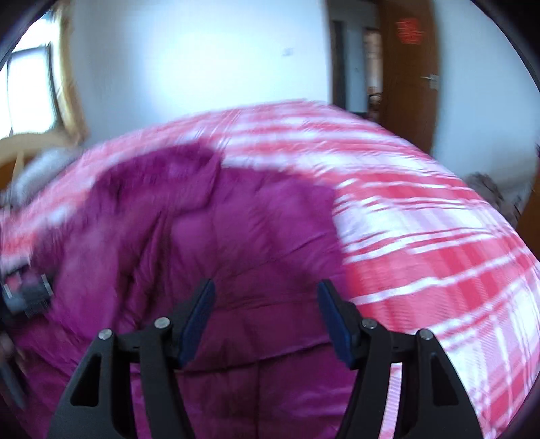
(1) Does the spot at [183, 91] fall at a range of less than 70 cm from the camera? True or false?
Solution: false
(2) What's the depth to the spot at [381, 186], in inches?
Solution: approximately 9.7 in
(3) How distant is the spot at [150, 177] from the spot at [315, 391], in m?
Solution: approximately 0.348 m
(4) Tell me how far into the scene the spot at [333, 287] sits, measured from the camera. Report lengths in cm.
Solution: approximately 9.6 cm
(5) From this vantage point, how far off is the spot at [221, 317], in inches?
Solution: approximately 4.7 in
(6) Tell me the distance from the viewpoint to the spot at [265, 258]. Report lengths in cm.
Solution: approximately 15.0 cm
